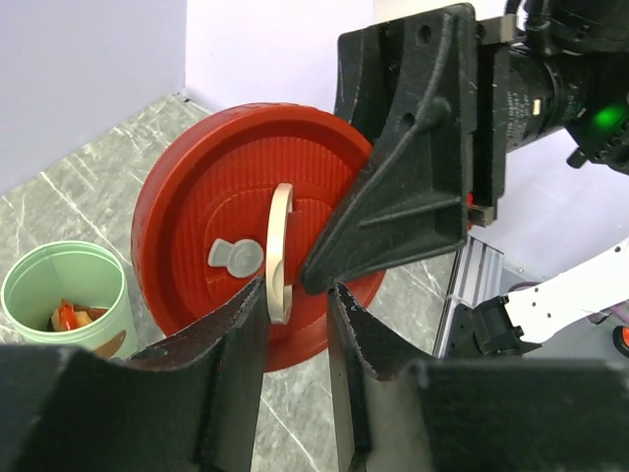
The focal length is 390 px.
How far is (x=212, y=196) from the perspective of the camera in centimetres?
14.6

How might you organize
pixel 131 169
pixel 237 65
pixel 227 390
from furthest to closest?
pixel 237 65
pixel 131 169
pixel 227 390

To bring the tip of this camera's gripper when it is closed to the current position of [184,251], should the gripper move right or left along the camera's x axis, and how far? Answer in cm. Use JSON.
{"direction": "left", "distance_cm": 4.3}

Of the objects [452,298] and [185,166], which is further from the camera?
[452,298]

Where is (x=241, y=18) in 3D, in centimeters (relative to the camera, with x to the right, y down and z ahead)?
(-13.5, -41.2, 71.4)

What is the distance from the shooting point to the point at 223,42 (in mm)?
763

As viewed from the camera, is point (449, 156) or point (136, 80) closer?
point (449, 156)

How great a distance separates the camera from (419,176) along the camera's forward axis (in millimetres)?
168

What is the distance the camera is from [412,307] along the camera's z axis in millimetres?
670

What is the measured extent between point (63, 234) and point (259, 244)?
1.763 feet

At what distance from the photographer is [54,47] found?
542mm

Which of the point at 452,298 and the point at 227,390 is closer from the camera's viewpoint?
the point at 227,390

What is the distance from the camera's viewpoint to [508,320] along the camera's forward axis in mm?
518

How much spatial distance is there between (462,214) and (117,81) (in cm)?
71.2

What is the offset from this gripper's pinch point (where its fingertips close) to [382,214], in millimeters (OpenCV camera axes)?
(35, -28, 15)

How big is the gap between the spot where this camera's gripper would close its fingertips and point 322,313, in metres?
0.044

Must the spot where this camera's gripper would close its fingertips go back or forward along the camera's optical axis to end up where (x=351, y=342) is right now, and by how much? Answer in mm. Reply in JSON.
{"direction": "back", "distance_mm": 66}

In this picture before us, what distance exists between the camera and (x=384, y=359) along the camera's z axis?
7.2 cm

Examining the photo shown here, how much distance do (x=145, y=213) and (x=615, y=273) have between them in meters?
0.495

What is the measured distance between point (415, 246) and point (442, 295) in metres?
0.570

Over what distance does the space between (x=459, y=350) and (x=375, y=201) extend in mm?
529

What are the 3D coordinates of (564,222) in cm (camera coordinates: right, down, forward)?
(47.6, -3.0, 72.1)

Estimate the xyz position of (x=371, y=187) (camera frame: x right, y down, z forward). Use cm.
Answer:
(2.4, -2.1, 15.6)

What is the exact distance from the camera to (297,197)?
6.41 inches

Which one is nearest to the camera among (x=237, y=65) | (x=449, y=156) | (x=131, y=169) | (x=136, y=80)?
(x=449, y=156)

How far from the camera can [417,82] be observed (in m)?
0.152

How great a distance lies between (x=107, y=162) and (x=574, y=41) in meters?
0.692
